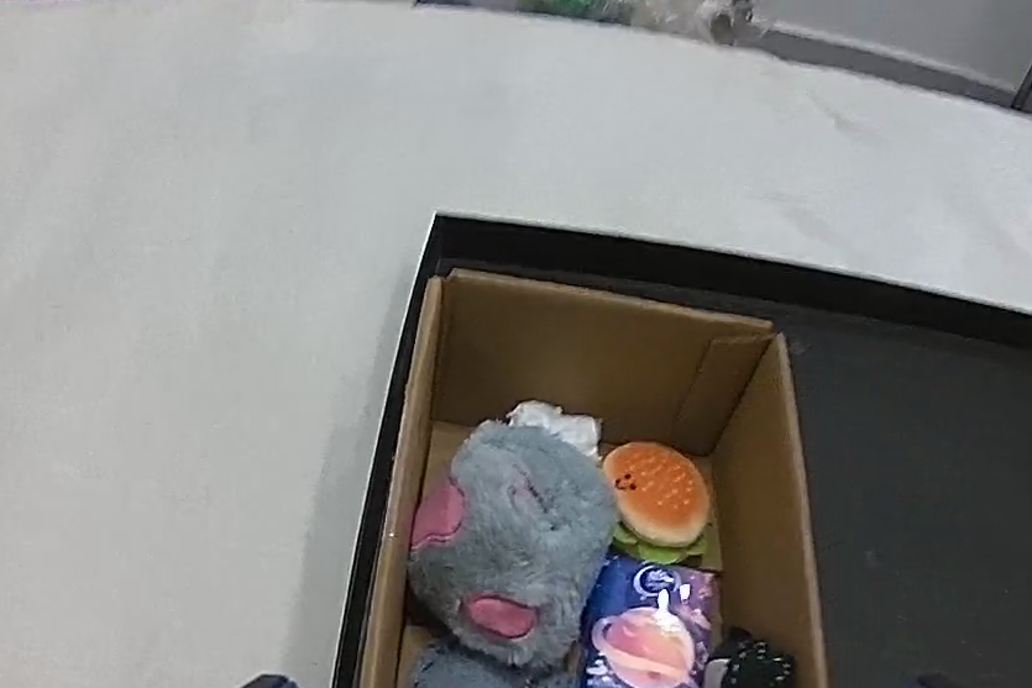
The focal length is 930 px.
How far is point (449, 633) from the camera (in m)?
0.367
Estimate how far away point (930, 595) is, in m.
0.449
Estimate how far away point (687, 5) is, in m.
1.518
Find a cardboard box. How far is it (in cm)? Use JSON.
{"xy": [708, 384], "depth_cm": 42.1}
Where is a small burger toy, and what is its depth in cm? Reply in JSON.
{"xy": [660, 490], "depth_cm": 40.2}
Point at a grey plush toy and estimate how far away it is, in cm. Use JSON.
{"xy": [508, 540], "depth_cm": 33.1}
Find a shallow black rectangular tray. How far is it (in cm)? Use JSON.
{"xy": [975, 546], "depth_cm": 47.4}
